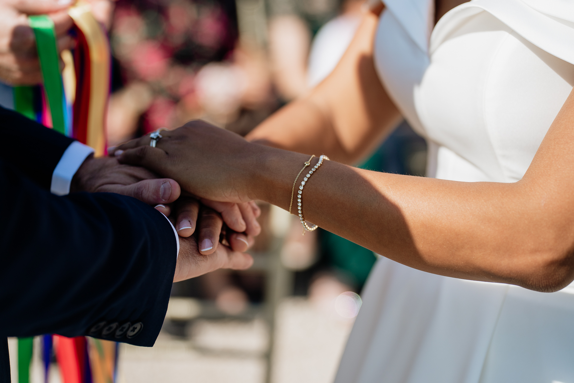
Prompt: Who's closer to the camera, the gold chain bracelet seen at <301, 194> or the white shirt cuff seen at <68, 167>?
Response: gold chain bracelet

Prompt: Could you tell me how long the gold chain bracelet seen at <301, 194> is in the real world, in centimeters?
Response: 6.1

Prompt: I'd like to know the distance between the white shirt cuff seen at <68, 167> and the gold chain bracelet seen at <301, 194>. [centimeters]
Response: 22.9

